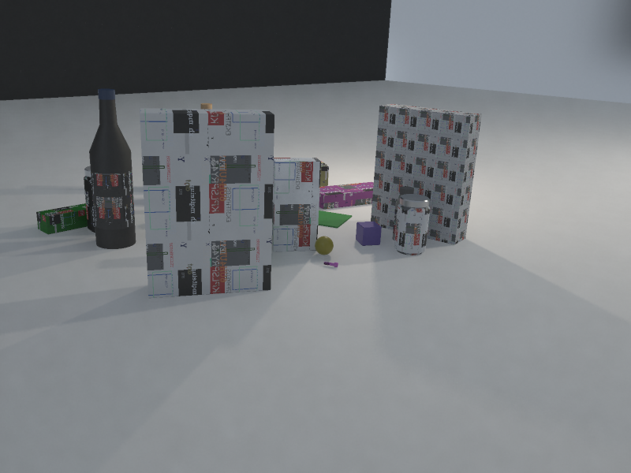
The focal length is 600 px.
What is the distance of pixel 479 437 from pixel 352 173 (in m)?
1.320

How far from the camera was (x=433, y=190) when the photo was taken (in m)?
1.290

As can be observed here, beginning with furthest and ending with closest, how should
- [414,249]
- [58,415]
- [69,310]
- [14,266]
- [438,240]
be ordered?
[438,240], [414,249], [14,266], [69,310], [58,415]

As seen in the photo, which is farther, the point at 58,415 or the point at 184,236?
the point at 184,236

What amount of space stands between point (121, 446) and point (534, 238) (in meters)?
1.034

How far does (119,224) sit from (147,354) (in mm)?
432

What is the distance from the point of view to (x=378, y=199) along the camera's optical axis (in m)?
1.375

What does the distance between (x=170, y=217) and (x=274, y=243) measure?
11.73 inches

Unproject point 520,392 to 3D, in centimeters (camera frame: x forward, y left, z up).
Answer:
(75.6, -25.8, -19.6)

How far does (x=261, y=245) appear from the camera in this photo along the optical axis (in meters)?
0.992

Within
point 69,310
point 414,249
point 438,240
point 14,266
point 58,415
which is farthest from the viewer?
point 438,240

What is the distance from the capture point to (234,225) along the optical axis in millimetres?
969

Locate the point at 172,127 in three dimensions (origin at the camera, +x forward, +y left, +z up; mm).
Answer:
(894, 213, 162)

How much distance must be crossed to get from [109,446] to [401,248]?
2.403 ft

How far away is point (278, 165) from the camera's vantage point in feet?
3.758

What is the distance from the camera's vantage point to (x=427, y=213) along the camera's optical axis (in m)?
1.197

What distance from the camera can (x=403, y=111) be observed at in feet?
4.223

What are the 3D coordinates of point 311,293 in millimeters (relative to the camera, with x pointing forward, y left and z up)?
(1016, 7, -97)

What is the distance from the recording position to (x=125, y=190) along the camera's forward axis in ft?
3.787

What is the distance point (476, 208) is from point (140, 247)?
0.868 metres

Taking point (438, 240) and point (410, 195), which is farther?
point (438, 240)

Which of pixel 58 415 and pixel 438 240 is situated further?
pixel 438 240

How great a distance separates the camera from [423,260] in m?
1.193
